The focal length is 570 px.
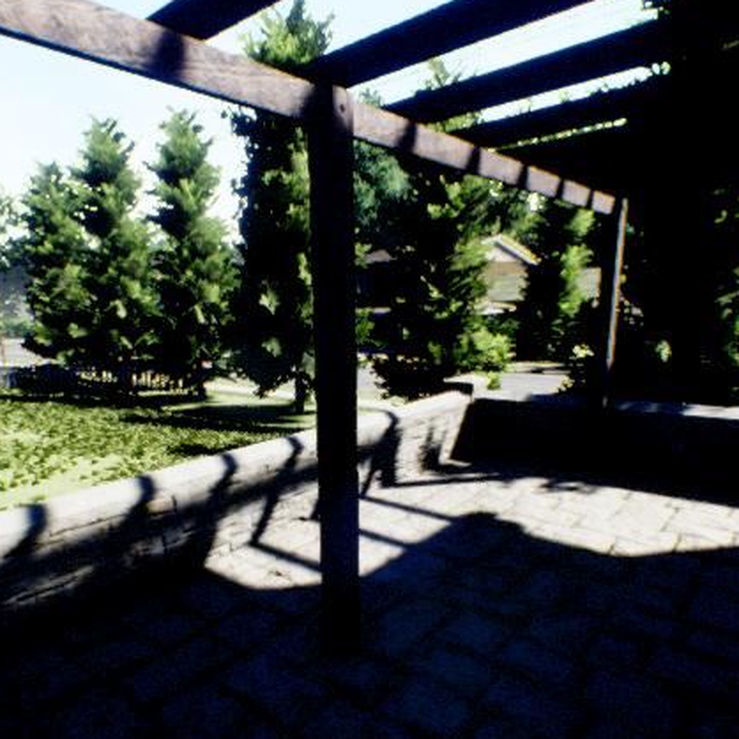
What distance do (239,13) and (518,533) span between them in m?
4.44

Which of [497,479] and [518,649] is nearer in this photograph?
[518,649]

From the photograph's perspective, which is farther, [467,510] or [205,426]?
[205,426]

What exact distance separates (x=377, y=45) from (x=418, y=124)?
0.86 metres

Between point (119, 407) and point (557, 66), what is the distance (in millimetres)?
16205

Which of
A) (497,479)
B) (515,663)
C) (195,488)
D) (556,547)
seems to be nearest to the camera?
(515,663)

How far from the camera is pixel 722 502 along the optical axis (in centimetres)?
595

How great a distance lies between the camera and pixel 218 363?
22.0 m

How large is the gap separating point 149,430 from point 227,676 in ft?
34.8

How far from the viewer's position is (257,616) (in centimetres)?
361

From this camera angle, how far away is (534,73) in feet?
10.3

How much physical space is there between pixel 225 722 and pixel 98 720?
668 millimetres

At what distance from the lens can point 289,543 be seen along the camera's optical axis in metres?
4.82

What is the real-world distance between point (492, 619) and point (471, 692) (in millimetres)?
784

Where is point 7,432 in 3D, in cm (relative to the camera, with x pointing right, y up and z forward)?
(-753, -130, 1093)

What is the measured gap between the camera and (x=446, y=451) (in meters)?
7.56

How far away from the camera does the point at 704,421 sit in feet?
21.1

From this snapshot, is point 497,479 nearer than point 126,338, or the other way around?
point 497,479

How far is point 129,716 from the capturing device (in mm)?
2604

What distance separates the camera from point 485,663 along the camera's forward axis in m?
3.17

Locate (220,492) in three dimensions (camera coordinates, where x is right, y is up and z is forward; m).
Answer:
(-1.24, -1.02, 4.48)

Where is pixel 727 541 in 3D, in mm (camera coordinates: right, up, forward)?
(2982, -1484, 4984)

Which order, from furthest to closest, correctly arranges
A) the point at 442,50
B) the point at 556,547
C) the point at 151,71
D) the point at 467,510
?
the point at 467,510 → the point at 556,547 → the point at 442,50 → the point at 151,71
